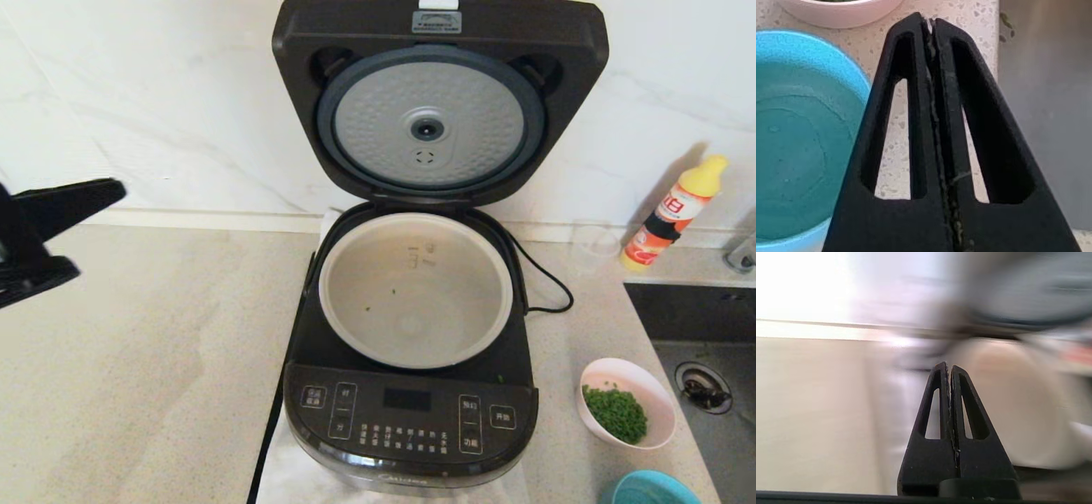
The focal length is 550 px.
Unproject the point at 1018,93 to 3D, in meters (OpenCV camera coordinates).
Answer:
(0.082, -0.029, 0.490)

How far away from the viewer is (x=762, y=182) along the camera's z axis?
30.4 cm

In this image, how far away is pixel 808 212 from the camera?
297 millimetres

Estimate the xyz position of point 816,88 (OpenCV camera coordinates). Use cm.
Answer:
(-6.1, -2.1, 30.9)

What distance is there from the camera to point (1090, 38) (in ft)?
1.689

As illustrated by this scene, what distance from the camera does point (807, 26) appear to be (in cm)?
34.0

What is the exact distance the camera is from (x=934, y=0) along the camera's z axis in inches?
13.47

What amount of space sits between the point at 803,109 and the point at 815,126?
12 mm

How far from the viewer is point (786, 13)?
1.131 feet

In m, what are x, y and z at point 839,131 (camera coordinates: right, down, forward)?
(-0.048, 0.002, 0.310)

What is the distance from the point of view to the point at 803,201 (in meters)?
0.300

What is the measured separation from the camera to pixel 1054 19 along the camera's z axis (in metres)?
0.519

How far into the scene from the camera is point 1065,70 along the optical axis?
50.1cm
